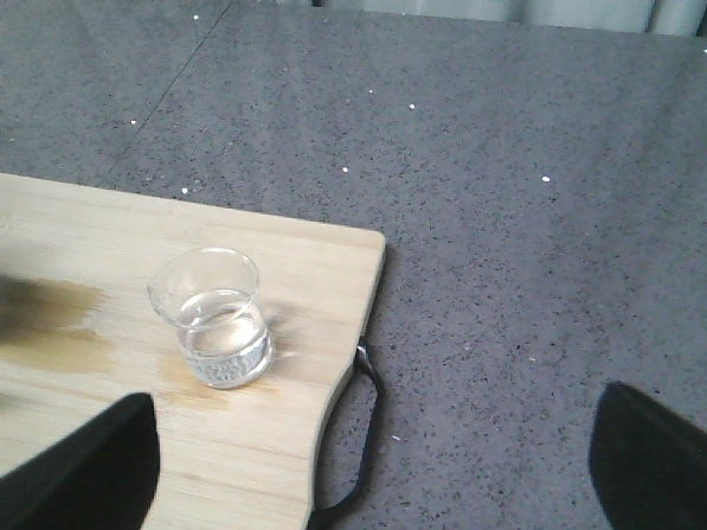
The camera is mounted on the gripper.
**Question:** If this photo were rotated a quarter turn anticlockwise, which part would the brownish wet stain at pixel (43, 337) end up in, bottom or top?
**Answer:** bottom

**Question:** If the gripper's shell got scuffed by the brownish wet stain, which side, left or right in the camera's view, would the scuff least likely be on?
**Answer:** right

